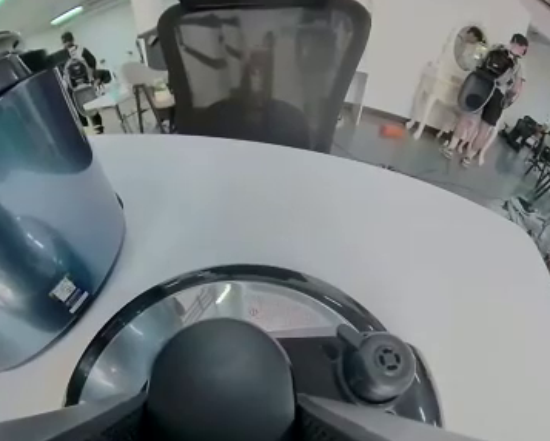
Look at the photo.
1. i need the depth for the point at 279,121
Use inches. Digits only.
24.5
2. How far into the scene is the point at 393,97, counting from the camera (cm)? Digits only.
290.2
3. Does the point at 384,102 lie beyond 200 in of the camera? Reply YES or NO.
NO
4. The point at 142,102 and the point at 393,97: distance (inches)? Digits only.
113.2
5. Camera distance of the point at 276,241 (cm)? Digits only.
22.4
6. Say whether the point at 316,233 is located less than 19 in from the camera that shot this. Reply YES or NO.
YES
